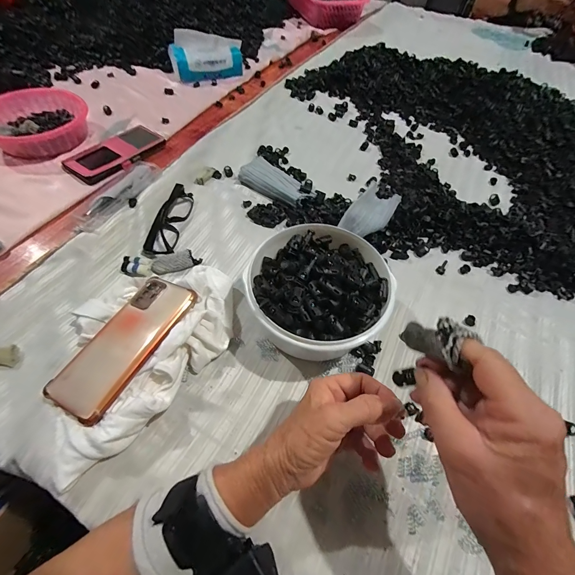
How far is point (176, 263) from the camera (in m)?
0.399
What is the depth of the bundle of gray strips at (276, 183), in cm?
49.4
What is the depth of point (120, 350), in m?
0.315
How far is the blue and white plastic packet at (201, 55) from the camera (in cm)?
72.4
